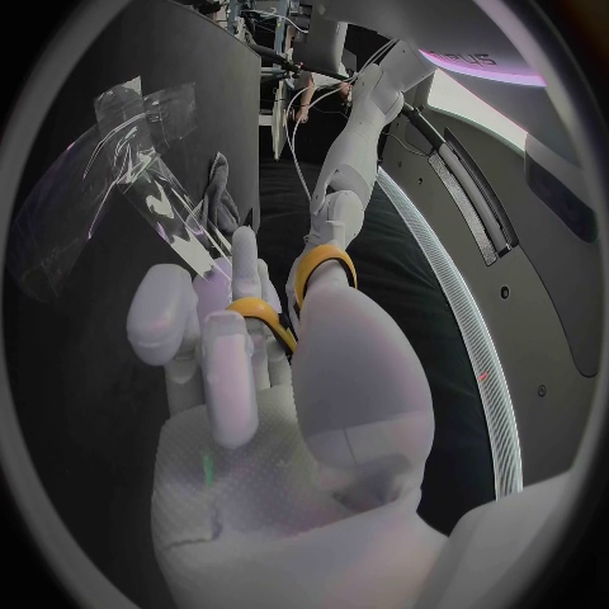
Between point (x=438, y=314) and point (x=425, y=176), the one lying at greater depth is point (x=425, y=176).
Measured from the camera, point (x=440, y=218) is 1.27 m away.
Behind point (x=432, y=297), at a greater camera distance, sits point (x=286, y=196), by 0.46 m.
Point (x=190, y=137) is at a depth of 0.19 m.
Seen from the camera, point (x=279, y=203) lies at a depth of 1.58 m.
